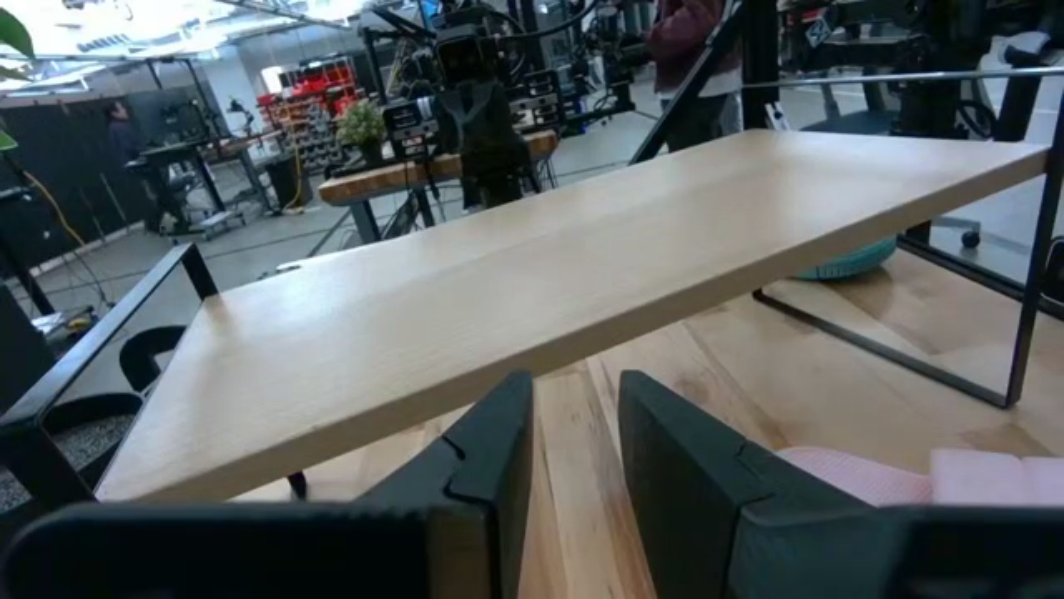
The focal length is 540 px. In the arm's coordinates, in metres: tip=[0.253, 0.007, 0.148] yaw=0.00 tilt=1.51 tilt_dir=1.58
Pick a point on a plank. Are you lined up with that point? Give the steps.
Plank: at (341, 350)
Going straight down, the gripper lands at: (599, 463)
Gap right in the picture: about -0.086 m
Gap up in the picture: about 0.082 m
Picture right, in the arm's axes = (cos(yaw), sin(yaw)) = (cos(0.00), sin(0.00)) = (1.000, 0.000)
Picture up, in the arm's axes = (-sin(yaw), cos(yaw)) = (0.000, 1.000)
Move = gap right * picture right + gap up * picture up = -0.086 * (1.000, 0.000) + 0.082 * (0.000, 1.000) = (-0.086, 0.082) m
New position = tip + move = (0.253, 0.007) + (-0.086, 0.082) = (0.167, 0.089) m
Length of the move = sqrt((-0.086)^2 + 0.082^2) = 0.119 m
Lined up (within 0.02 m)? 0.119 >= 0.02, so no
